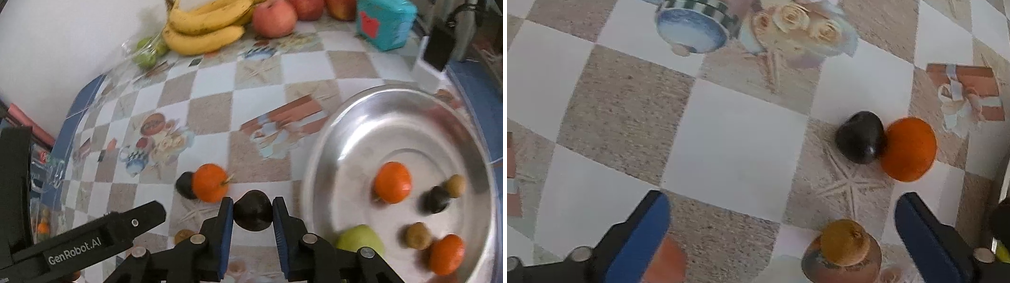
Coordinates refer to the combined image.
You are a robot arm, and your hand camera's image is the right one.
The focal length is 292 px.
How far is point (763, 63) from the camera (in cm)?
16.3
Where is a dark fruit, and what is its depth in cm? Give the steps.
Pixel: (860, 136)
Edges: (843, 155), (881, 122)
Size in pixels = √((881 - 843)² + (155 - 122)²) = 50 px
Real size ≈ 2.7 cm
Depth = focal length · real size / size in pixels = 292 · 2.7 / 50 = 15.8 cm
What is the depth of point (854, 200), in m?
0.160
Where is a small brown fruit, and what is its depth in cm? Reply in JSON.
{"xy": [845, 242], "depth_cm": 13.2}
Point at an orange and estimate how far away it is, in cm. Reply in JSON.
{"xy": [910, 149], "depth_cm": 14.2}
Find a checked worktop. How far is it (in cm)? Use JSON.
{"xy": [624, 70], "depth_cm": 14.2}
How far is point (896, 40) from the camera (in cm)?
19.0
